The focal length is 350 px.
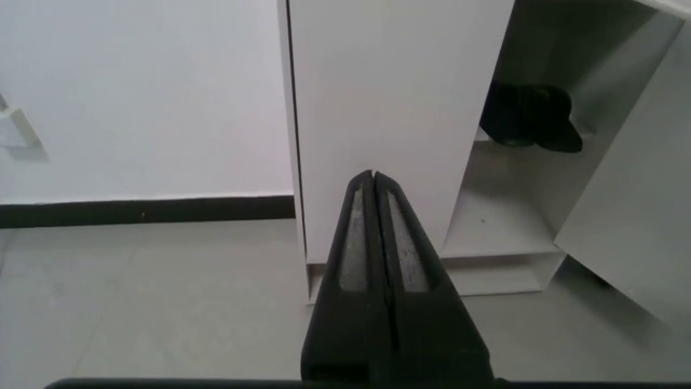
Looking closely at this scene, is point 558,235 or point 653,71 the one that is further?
point 558,235

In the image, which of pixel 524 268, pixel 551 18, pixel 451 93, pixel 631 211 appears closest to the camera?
pixel 451 93

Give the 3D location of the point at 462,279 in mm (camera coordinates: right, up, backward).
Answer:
(243, -167, -722)

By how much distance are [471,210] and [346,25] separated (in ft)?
1.576

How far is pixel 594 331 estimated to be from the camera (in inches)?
26.70

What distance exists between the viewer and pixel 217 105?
68.1cm

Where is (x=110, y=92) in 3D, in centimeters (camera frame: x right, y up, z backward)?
(-43.3, 19.5, -65.1)

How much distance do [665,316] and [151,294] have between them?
0.891 m

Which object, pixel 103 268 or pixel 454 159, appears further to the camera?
pixel 103 268

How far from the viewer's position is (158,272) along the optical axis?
0.747 metres

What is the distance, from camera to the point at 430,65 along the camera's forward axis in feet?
1.302

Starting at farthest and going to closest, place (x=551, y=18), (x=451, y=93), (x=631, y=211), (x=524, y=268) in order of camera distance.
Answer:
1. (x=524, y=268)
2. (x=551, y=18)
3. (x=631, y=211)
4. (x=451, y=93)

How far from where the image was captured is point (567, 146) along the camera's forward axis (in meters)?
0.512

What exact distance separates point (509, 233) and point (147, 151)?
746 mm

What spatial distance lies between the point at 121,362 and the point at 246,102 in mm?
520

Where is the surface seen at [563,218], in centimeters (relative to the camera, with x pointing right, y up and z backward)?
(40.2, -3.9, -64.3)

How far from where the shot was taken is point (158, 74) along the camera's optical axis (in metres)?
0.637

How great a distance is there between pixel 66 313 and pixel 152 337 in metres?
0.193

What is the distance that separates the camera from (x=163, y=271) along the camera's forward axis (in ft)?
2.458

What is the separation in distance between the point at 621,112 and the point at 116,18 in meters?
0.799

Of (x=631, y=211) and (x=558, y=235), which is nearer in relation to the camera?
(x=631, y=211)

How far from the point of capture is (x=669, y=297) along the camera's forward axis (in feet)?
1.672

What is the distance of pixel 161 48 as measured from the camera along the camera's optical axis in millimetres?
610
